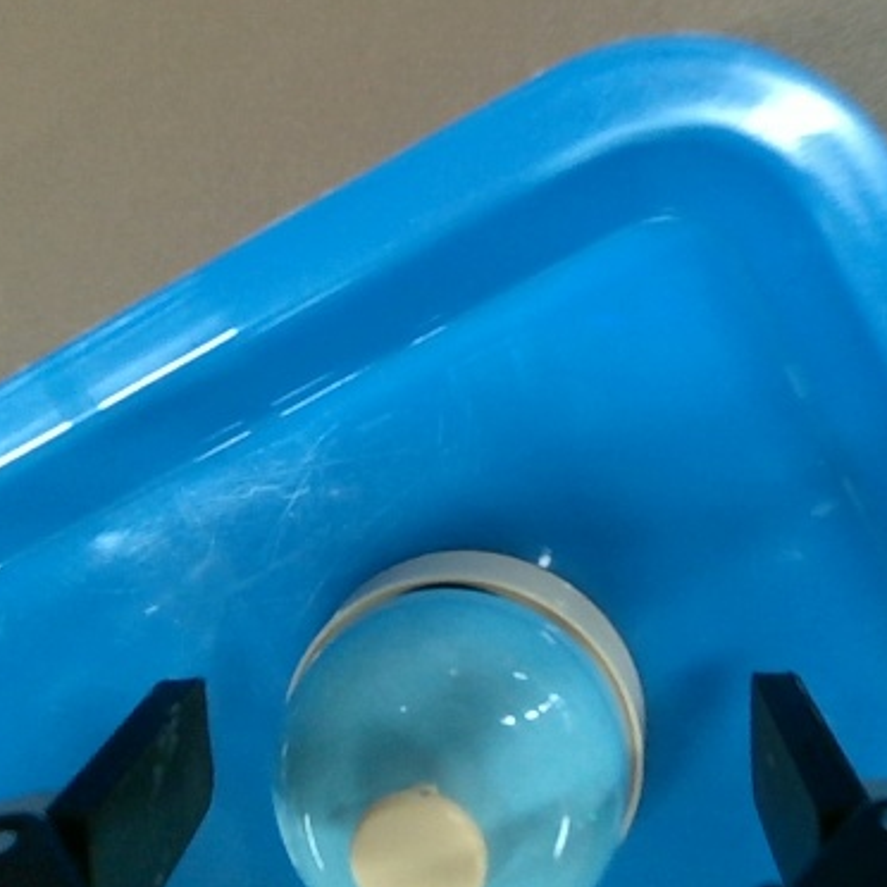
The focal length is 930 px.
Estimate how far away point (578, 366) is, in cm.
16.5
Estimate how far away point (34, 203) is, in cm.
17.6
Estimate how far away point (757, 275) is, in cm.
15.6
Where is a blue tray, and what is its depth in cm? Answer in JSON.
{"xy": [726, 79], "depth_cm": 12.9}
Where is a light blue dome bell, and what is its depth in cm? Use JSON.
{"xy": [463, 747], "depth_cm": 13.6}
